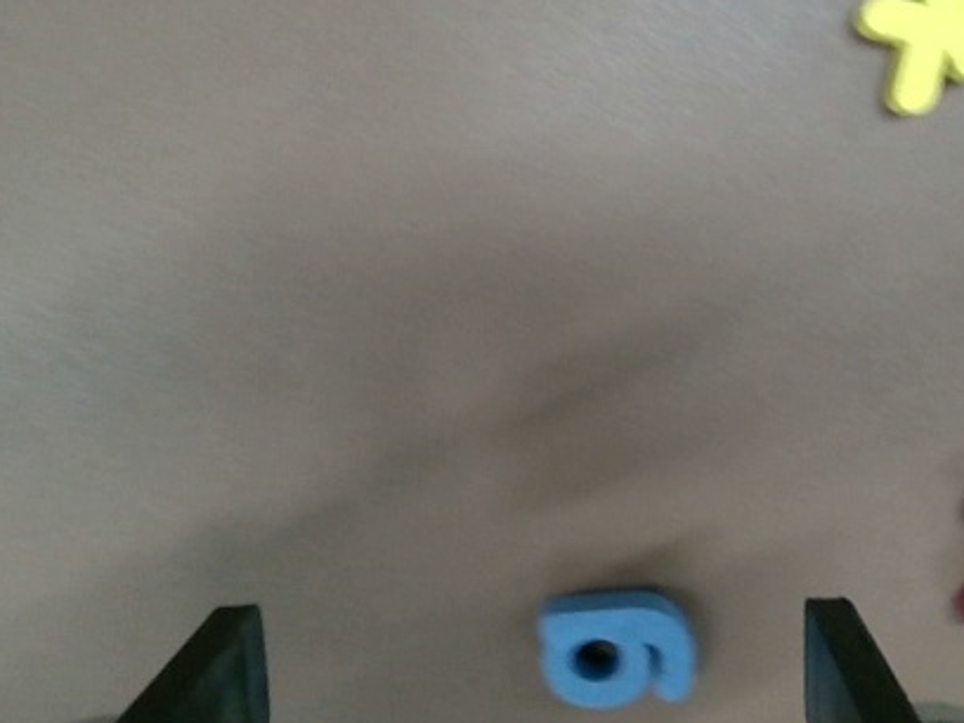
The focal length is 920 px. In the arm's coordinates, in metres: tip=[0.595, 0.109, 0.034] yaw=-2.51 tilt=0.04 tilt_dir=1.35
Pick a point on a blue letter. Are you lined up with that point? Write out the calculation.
Blue letter: pixel (615, 648)
Spot straight below the gripper: (552, 524)
Error right in the image ≈ 0.014 m
Error up in the image ≈ -0.029 m
Image right, in the arm's axes = (cos(yaw), sin(yaw)) = (cos(-2.51), sin(-2.51)) = (-0.807, -0.590)
Image up, in the arm's axes = (-sin(yaw), cos(yaw)) = (0.590, -0.807)
Move = error right * image right + error up * image up = 0.014 * (-0.807, -0.590) + (-0.029) * (0.590, -0.807) = (-0.028, 0.015) m
New position = tip + move = (0.595, 0.109) + (-0.028, 0.015) = (0.567, 0.124) m
Length of the move = sqrt((-0.028)^2 + 0.015^2) = 0.032 m
Lined up (within 0.02 m)? 0.032 >= 0.02, so no
